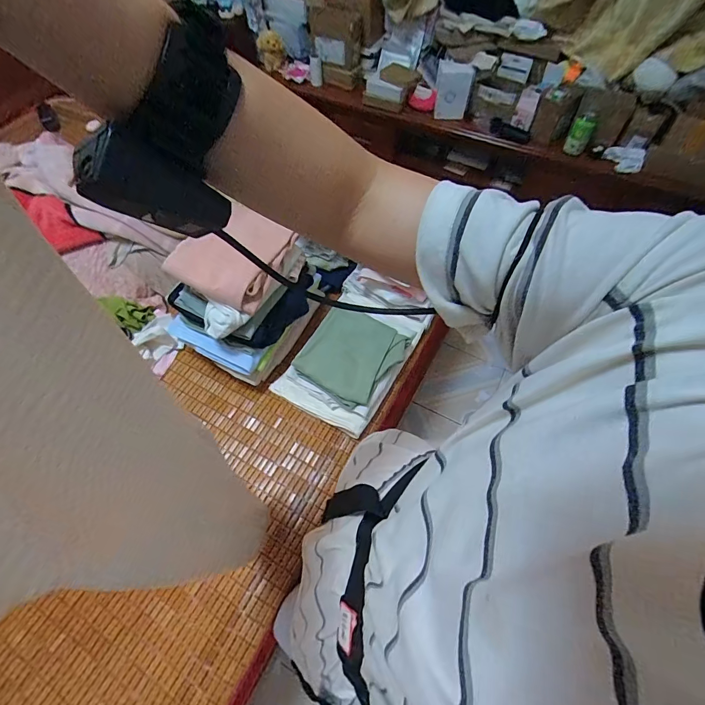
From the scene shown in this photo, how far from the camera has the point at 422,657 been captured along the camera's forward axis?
22.0 centimetres

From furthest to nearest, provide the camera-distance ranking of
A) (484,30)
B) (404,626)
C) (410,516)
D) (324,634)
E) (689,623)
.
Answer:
(484,30) > (324,634) > (410,516) > (404,626) > (689,623)

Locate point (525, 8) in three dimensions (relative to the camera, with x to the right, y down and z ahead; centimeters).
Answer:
(58.9, -117.0, 129.4)

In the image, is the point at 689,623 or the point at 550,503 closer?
the point at 689,623

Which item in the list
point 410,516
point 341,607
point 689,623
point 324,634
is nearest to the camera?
point 689,623

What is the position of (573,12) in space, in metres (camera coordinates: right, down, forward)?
(0.726, -1.114, 1.247)

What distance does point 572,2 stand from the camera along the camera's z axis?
121.5 cm

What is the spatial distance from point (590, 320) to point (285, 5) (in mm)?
2067

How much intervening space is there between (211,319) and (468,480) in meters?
0.705

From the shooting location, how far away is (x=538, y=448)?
0.209m

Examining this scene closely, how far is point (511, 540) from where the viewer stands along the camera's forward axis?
0.199 metres

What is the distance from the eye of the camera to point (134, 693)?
2.221 ft

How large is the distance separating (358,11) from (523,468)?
1869 mm

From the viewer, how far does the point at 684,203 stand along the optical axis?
1346mm

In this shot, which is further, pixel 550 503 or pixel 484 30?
pixel 484 30

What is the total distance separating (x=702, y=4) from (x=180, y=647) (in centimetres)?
208.1

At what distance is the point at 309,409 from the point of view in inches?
36.27

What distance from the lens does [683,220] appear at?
0.632ft

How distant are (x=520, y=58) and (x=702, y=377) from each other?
164.6cm

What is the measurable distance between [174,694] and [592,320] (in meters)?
0.894

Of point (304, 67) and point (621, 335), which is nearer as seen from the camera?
point (621, 335)

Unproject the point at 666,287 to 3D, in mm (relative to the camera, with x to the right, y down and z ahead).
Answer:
(147, -31, 179)

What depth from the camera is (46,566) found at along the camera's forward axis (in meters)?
0.219
